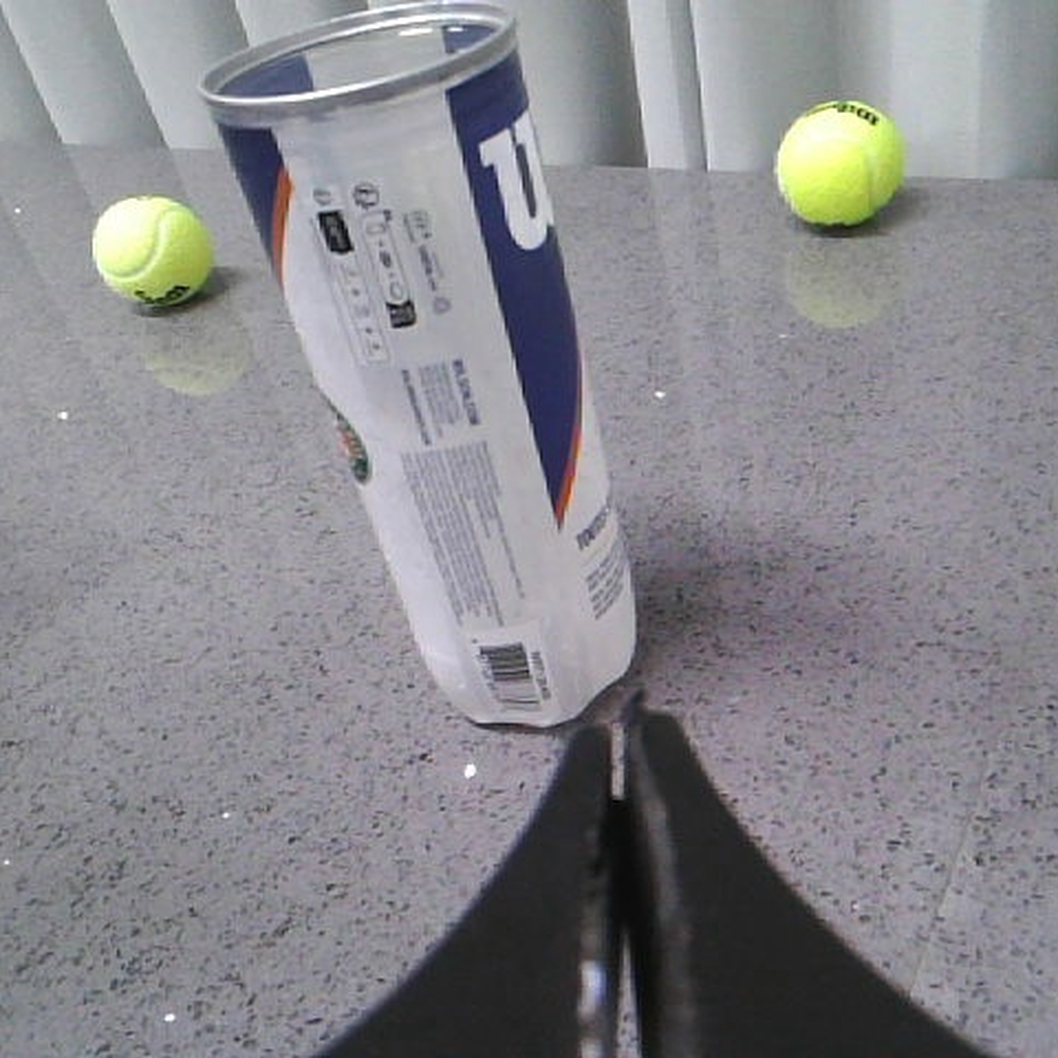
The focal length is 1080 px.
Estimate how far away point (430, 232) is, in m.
0.246
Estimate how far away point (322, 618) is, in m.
0.421
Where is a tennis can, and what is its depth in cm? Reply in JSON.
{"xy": [441, 364], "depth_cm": 26.6}
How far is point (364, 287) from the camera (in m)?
0.252
